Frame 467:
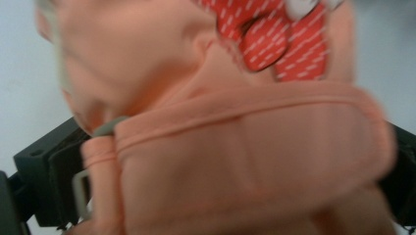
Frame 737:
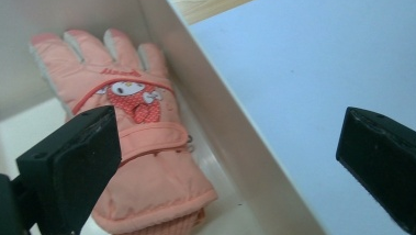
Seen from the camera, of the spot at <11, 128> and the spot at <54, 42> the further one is the spot at <11, 128>.
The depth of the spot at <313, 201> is 24.5 cm.
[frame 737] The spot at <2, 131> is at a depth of 26.8 cm.
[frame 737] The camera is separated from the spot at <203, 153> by 26.3 cm.
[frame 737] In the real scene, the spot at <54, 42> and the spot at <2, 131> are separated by 13.5 cm, point to point.
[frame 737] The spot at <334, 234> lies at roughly 23.1 cm from the camera.
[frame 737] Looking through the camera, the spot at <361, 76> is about 30.7 cm away.
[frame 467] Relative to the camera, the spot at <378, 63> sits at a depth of 14.3 cm.
